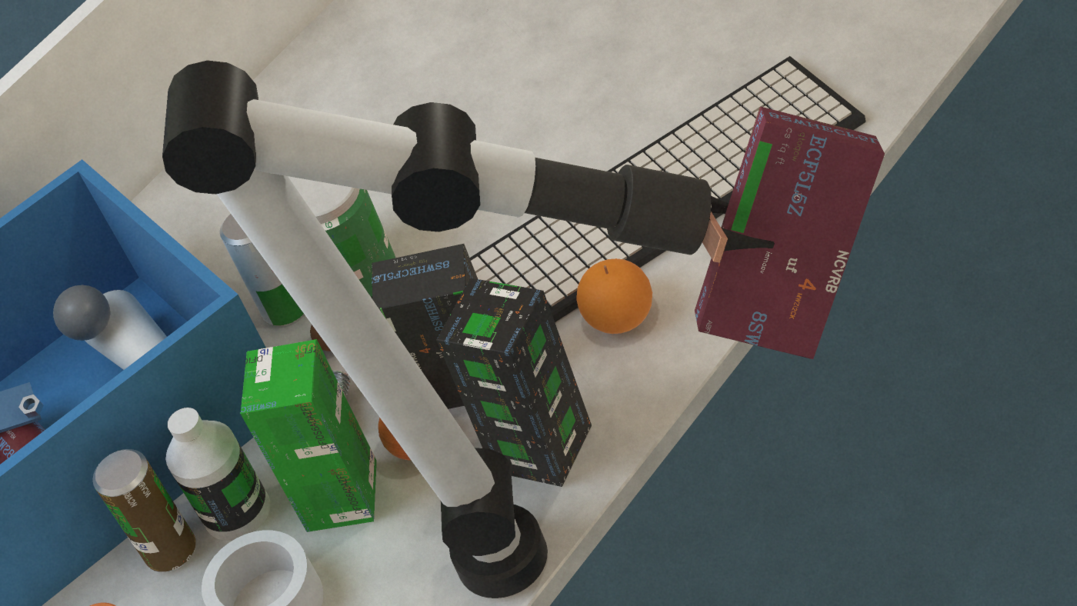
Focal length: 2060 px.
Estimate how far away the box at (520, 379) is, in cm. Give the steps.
Actual size ≈ 10.3 cm
Endpoints: (462, 401), (568, 363)
Size in pixels = √((568 − 462)² + (401 − 363)²) = 113 px
Depth = focal length × actual size ÷ size in pixels = 2060 × 10.3 ÷ 113 = 187.8 cm
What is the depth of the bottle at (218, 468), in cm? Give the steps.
Actual size ≈ 6.7 cm
Endpoints: (182, 491), (244, 453)
Size in pixels = √((244 − 182)² + (491 − 453)²) = 73 px
Depth = focal length × actual size ÷ size in pixels = 2060 × 6.7 ÷ 73 = 189.1 cm
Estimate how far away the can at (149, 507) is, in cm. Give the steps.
Actual size ≈ 5.2 cm
Endpoints: (120, 527), (168, 495)
Size in pixels = √((168 − 120)² + (527 − 495)²) = 58 px
Depth = focal length × actual size ÷ size in pixels = 2060 × 5.2 ÷ 58 = 184.7 cm
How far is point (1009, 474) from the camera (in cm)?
255.6
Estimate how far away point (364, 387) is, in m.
1.661
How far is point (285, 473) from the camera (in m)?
1.892
